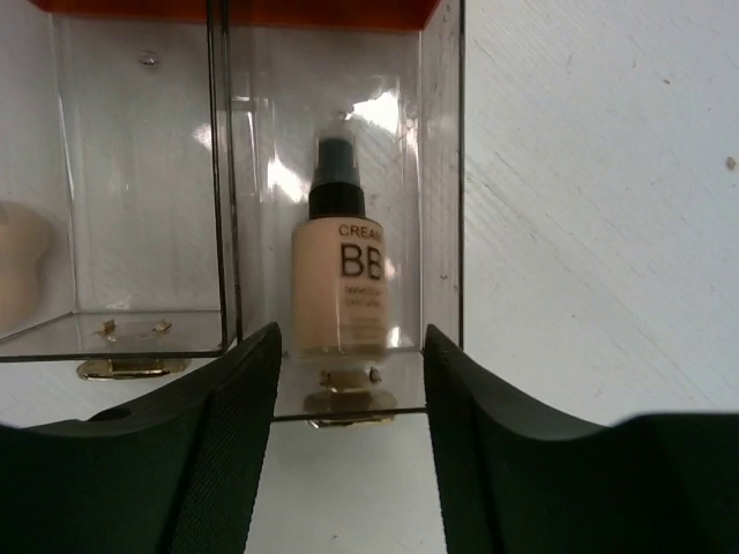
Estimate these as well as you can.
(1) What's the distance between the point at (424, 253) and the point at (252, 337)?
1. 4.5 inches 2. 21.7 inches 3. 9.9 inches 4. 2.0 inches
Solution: 1
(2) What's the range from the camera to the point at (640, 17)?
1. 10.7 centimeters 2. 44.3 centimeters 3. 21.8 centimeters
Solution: 3
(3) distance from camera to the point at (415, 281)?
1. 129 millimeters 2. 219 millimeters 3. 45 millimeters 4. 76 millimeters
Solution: 2
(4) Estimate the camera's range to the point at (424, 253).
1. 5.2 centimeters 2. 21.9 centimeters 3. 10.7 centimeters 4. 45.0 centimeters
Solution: 2
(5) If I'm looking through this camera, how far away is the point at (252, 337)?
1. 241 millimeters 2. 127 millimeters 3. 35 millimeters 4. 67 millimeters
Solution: 2
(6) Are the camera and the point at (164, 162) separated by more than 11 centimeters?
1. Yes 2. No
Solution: 1
